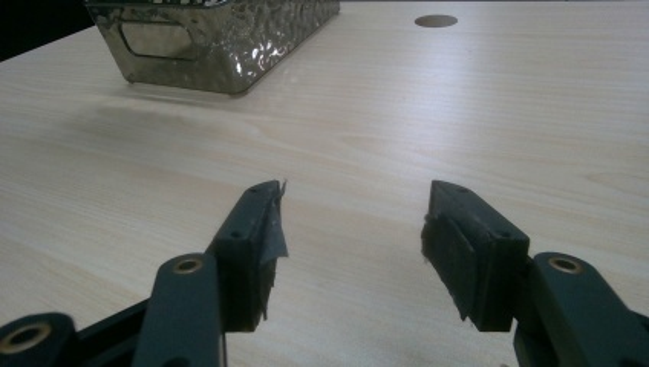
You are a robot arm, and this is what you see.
farther target (the surface at [257, 256], the surface at [340, 158]) ... The surface at [340, 158]
farther target (the surface at [126, 35], the surface at [648, 265]) ... The surface at [126, 35]
farther target (the surface at [340, 246], the surface at [95, 89]) ... The surface at [95, 89]
